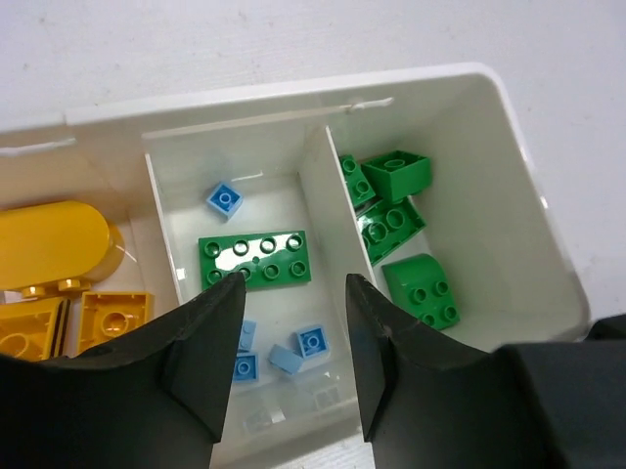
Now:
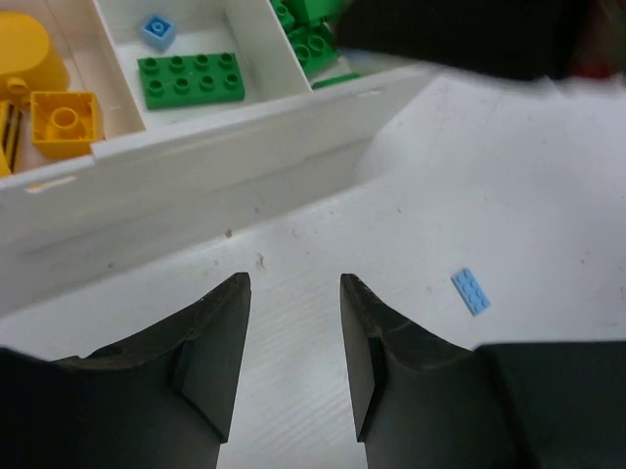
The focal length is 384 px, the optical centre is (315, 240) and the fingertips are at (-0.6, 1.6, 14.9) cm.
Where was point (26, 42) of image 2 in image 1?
[85, 240]
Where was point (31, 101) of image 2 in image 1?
[82, 301]
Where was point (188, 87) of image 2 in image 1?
[249, 276]
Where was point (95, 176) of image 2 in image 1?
out of view
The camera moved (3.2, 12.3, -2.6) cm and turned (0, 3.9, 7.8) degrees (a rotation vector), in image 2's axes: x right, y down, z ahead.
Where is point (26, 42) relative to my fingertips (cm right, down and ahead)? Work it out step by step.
Match in image 1: (85, 240)
Lens distortion: small
Without the rotation = (85, 240) rotated by (0, -3.9, -7.8) degrees = (50, 274)
Parallax in y = 274 - 42 = 232 px
Pixels from centre = 274 - 240 = 34 px
Depth = (focal length * move down - pixels from centre * move ahead) / parallax = (384 * 12.3 - 34 * (-2.6)) / 232 = (4723.2 - (-88.4)) / 232 = 4811.6 / 232 = 20.7 cm
Right of the camera ~ -15.7 cm
Down from the camera ~ -10.8 cm
From the fingertips = (right, down, depth) - fingertips = (-15.7, -10.8, 20.7) - (-0.6, 1.6, 14.9) = (-15.1, -12.4, 5.8) cm
If I closed now, would that point be between the fingertips? no
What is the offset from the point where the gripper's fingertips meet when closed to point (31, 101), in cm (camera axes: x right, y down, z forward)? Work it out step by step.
Match in image 1: (82, 301)
Lens distortion: small
Without the rotation = (82, 301) rotated by (0, -3.9, -7.8) degrees = (56, 338)
Parallax in y = 338 - 101 = 237 px
Pixels from centre = 338 - 240 = 98 px
Depth = (focal length * move down - pixels from centre * move ahead) / parallax = (384 * 12.3 - 98 * (-2.6)) / 237 = (4723.2 - (-254.8)) / 237 = 4978 / 237 = 21.0 cm
Right of the camera ~ -15.7 cm
Down from the camera ~ -7.7 cm
From the fingertips = (right, down, depth) - fingertips = (-15.7, -7.7, 21.0) - (-0.6, 1.6, 14.9) = (-15.1, -9.3, 6.1) cm
If I closed now, would that point be between the fingertips? no
